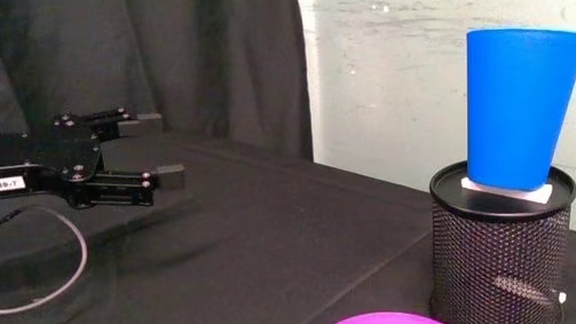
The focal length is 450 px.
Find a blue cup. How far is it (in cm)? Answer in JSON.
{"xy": [521, 69], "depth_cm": 22.3}
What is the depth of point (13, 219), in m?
0.491
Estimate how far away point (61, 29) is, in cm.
66.7
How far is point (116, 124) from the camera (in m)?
0.368
